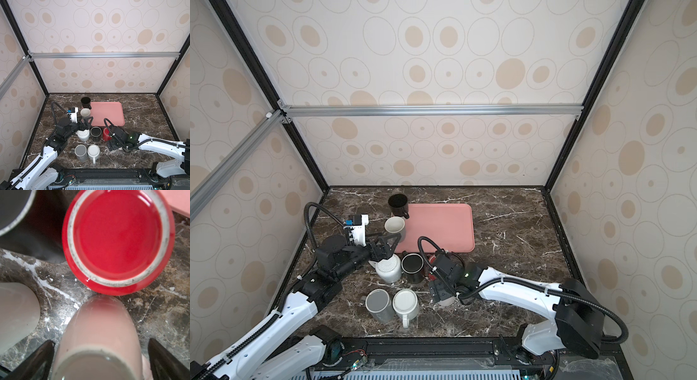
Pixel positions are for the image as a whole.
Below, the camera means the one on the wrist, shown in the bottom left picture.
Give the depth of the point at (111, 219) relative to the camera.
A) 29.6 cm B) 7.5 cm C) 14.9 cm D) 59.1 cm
B) 7.5 cm
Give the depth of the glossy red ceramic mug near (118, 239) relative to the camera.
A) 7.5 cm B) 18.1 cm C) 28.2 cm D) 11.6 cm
A) 7.5 cm
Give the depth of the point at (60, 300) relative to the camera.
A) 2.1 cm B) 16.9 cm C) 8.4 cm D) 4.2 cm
B) 16.9 cm
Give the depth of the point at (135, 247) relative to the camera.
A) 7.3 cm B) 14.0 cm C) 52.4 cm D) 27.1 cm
A) 7.3 cm
